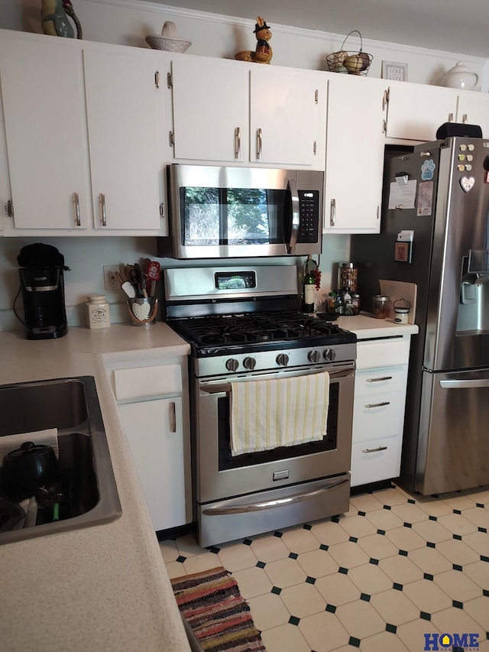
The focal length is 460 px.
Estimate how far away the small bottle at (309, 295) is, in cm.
273.2
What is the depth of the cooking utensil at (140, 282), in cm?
237.7
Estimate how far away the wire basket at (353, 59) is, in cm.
247.1
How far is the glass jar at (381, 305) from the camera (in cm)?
262.5
